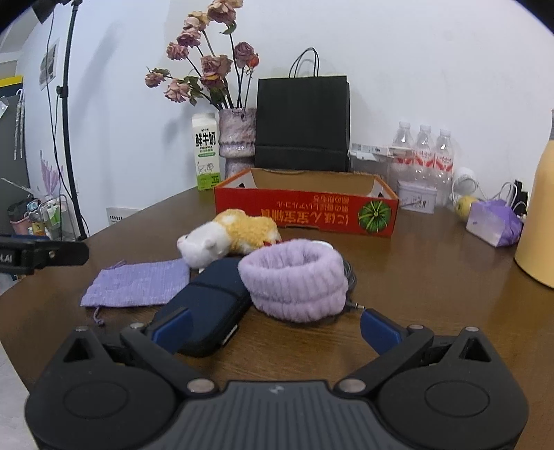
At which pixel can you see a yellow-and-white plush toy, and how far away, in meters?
(228, 235), 0.336 meters

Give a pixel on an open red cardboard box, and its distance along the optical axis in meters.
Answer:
[305, 209], 0.431 meters

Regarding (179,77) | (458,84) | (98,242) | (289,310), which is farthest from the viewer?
(179,77)

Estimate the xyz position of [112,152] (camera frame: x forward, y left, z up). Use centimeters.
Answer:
(101.9, 82.4, 48.2)

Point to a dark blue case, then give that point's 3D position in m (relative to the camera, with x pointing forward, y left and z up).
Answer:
(207, 305), at (0.226, 0.064, -0.050)

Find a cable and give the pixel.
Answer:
(350, 277)

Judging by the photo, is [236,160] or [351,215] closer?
[351,215]

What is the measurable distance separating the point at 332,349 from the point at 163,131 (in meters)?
1.006

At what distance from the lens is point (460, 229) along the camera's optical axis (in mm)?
468

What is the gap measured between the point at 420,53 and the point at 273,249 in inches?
28.84

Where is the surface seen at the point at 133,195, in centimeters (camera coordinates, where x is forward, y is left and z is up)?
(107.4, 68.9, 26.2)

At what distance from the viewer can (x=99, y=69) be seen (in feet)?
2.733

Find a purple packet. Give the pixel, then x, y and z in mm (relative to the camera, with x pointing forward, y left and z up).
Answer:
(493, 223), at (389, -444, 54)

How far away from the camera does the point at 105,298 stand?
0.254 m

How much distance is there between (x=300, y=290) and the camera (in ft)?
0.663

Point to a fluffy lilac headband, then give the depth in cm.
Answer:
[294,279], 20.1 cm

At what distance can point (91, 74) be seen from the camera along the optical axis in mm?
859

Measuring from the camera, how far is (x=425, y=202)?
0.557 metres

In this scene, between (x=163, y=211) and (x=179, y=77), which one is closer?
(x=163, y=211)

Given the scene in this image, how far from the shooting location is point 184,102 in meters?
0.796

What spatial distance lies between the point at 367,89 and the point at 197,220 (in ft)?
1.912

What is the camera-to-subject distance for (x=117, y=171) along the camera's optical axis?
1.055m

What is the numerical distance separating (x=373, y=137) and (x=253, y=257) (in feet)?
1.984
